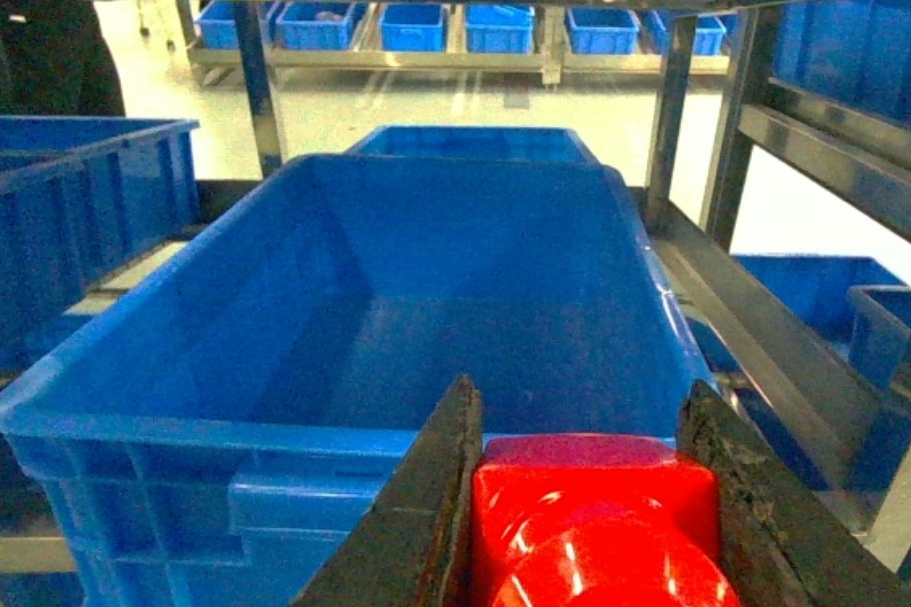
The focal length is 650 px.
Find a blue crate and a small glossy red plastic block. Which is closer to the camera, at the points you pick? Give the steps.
Blue crate: at (206, 488), depth ≈ 27.8 cm
Small glossy red plastic block: at (596, 528), depth ≈ 6.8 cm
Depths: 6.8 < 27.8
Answer: small glossy red plastic block
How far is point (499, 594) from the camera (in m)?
0.066
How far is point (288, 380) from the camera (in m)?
0.575
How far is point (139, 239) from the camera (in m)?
0.916
